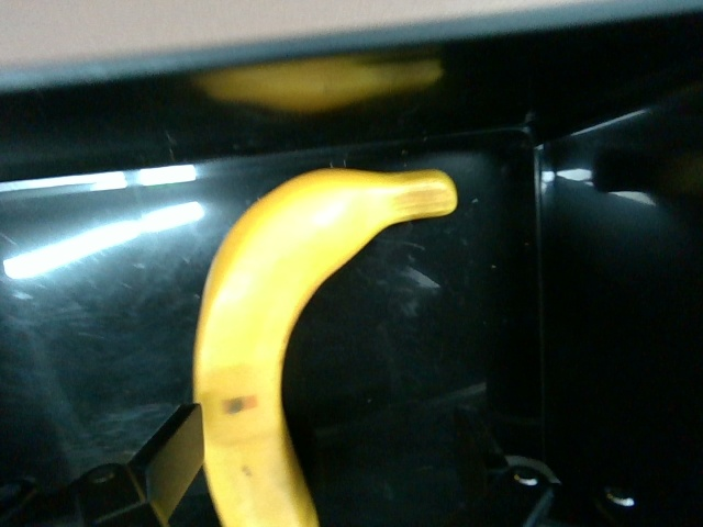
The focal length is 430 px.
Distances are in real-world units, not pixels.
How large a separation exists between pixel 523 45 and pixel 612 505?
102 mm

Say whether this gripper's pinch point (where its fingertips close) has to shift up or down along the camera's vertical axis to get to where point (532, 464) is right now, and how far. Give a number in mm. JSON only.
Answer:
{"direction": "down", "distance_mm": 30}

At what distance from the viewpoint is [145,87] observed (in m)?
0.09

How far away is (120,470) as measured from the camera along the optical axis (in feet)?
0.36

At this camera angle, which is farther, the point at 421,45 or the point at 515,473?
the point at 515,473

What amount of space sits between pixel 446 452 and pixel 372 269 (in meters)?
0.09

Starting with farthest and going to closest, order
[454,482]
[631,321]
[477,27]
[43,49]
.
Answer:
[454,482] > [43,49] > [631,321] > [477,27]

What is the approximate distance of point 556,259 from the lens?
0.17m

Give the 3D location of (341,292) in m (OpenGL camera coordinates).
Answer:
(-0.006, -0.010, -0.182)

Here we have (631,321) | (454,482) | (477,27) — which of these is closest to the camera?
(477,27)

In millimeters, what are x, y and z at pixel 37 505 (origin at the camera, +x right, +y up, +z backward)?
(-75, -56, -100)

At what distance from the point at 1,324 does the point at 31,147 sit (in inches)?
3.94

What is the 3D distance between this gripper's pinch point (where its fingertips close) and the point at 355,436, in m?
0.04

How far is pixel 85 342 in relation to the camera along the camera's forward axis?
185mm

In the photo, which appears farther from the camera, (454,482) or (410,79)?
(454,482)

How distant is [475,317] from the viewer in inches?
7.35

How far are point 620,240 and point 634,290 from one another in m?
0.02

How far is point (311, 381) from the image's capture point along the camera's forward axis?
0.619ft

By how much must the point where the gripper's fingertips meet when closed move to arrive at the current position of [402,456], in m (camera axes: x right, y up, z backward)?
(0.032, -0.025, -0.033)

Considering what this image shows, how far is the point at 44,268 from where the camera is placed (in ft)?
0.58

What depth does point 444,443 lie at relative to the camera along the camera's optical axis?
0.648 feet

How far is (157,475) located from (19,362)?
0.12m

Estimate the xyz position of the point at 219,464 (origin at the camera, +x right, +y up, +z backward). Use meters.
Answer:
(-0.049, -0.071, -0.152)

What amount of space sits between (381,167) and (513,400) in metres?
0.12

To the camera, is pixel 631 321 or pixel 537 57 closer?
pixel 537 57

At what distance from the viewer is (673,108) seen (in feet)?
0.38

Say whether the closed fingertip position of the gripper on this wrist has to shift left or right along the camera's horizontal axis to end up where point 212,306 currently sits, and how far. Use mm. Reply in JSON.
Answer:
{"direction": "left", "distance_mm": 38}
